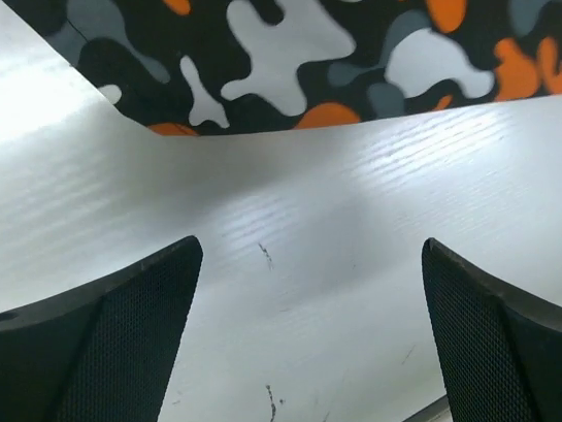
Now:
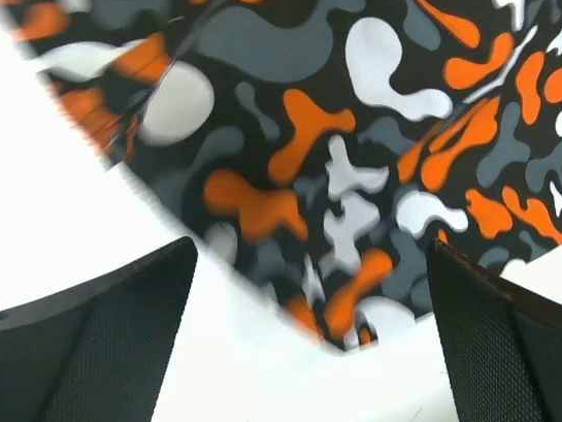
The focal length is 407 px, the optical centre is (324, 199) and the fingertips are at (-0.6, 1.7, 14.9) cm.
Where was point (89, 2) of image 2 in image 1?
out of view
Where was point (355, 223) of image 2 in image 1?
[302, 44]
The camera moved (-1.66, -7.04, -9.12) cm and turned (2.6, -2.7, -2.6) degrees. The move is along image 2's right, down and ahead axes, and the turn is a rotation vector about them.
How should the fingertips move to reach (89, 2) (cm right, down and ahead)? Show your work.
In image 1: out of view, so can't triangulate
Estimated depth ≈ 19.7 cm
Right of the camera ≈ -11.6 cm
Down from the camera ≈ -9.7 cm
Offset = (right, down, depth) - fingertips = (-11.6, -9.7, 19.7) - (-0.6, 1.7, 14.9) = (-11.0, -11.4, 4.8) cm
Would closing now pinch that exact spot? no
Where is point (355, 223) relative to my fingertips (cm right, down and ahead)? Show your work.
In image 1: (302, 44)
Lens distortion: small
With the camera's turn undone = (302, 44) rotated by (-2.6, 2.7, 2.6) degrees = (328, 65)
Parallax in y = 65 - 223 = -158 px
Pixels from centre = 65 - 199 = -134 px
Depth = (focal length · move down - pixels from centre · move ahead) / parallax = (407 · (-7.04) - (-134) · (-9.12)) / (-158) = (-2865.28 - 1222.08) / (-158) = -4087.36 / (-158) = 25.9 cm
Right of the camera = (x - centre x) · depth / focal length = (355 - 324) · 25.9 / 407 = 2.0 cm
Down from the camera = (y - centre y) · depth / focal length = (223 - 199) · 25.9 / 407 = 1.5 cm
Offset = (right, down, depth) - fingertips = (2.0, 1.5, 25.9) - (-0.6, 1.7, 14.9) = (2.6, -0.2, 11.0) cm
Would closing now pinch that exact spot? no
